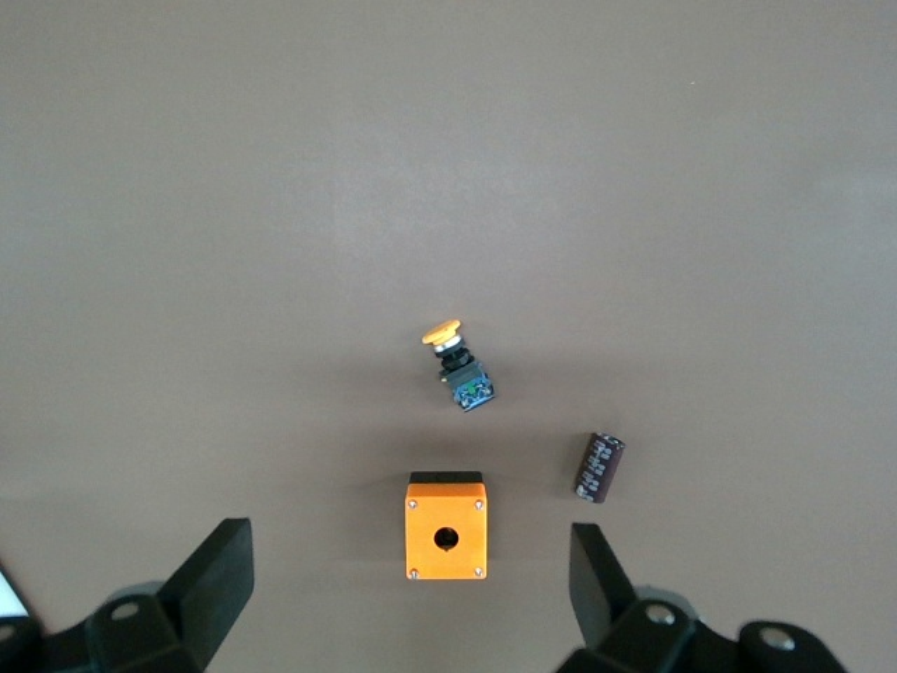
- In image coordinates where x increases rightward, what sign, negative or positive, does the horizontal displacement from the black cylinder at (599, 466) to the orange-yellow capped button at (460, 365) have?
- Negative.
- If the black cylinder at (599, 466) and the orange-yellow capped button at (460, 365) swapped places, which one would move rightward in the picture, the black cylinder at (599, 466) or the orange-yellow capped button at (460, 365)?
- The orange-yellow capped button.
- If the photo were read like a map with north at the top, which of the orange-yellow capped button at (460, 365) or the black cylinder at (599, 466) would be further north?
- The orange-yellow capped button.
